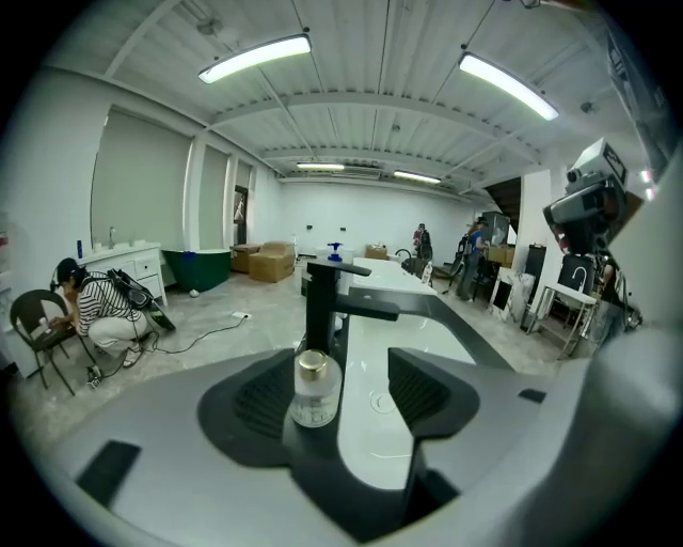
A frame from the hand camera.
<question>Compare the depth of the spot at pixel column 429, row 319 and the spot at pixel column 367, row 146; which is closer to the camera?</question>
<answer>The spot at pixel column 429, row 319</answer>
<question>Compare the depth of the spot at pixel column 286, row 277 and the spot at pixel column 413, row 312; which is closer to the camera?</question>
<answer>The spot at pixel column 413, row 312</answer>
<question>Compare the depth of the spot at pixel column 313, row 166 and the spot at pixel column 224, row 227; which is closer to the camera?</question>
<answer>The spot at pixel column 224, row 227</answer>
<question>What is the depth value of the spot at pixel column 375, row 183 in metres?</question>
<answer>4.20 m</answer>
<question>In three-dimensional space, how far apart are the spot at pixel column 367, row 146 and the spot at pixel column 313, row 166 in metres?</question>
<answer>1.37 m</answer>
